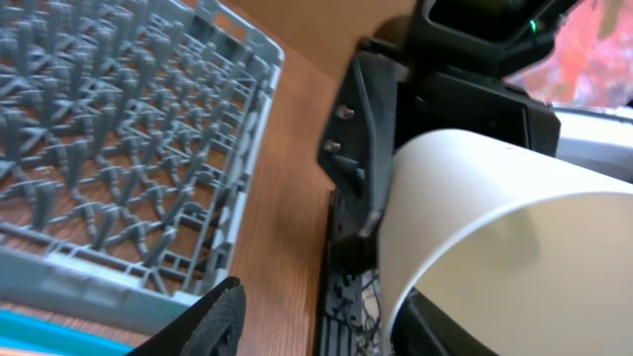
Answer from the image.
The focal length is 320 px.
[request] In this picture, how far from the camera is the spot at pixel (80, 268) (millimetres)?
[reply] 239 mm
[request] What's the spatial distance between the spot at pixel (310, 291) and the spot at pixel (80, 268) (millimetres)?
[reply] 312 mm
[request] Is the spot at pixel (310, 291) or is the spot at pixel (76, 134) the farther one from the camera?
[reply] The spot at pixel (310, 291)
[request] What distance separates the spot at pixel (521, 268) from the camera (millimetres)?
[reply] 109 mm
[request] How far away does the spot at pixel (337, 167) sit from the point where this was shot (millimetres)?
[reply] 143 mm
